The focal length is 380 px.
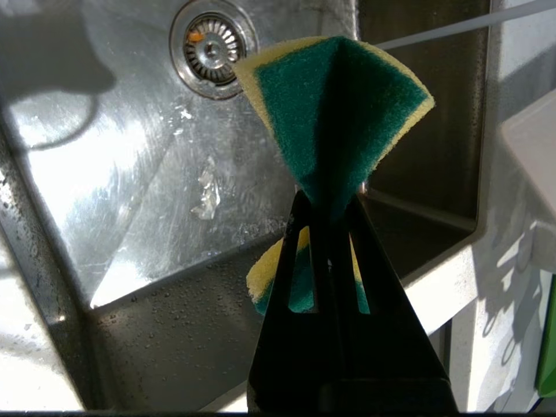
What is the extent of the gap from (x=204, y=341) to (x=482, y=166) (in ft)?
1.330

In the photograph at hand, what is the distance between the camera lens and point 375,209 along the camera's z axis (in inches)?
23.96

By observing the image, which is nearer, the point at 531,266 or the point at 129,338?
the point at 129,338

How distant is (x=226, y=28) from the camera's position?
1.539 ft

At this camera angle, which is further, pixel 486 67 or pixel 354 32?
pixel 354 32

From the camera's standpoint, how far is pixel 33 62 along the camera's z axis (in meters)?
0.365

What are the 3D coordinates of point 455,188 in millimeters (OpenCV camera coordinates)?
(252, -28, 525)

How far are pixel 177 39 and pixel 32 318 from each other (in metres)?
0.342

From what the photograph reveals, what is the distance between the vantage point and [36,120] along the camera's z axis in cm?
37.5

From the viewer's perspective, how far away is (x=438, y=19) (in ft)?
1.552

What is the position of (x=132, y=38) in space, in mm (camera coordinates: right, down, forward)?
(-155, -182, 411)

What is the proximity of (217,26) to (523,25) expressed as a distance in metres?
0.368

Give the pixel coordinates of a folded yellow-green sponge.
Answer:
(332, 105)

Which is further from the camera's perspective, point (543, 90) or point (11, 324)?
point (543, 90)

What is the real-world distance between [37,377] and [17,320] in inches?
1.38

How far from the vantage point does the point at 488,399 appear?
64.9cm

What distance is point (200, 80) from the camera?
46.2cm

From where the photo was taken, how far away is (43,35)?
14.40 inches
